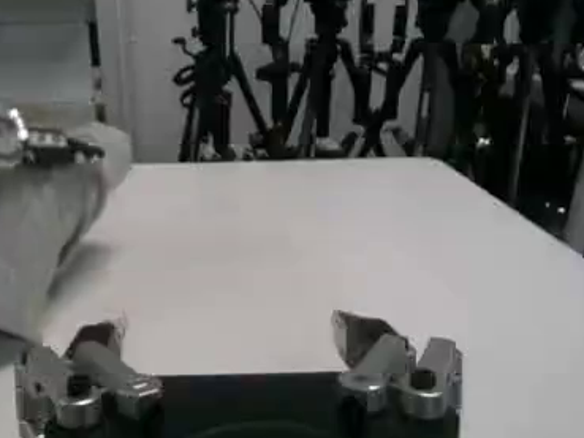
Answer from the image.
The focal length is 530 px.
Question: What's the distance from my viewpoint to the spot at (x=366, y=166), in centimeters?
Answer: 71.2 cm

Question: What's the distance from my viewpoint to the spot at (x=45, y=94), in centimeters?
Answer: 129.9 cm

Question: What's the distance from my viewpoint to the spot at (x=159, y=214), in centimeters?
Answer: 53.6 cm

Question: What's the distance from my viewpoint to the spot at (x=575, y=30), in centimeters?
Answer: 135.7 cm

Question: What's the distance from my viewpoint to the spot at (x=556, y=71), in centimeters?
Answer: 125.6 cm

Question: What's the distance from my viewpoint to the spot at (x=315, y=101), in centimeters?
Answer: 125.8 cm

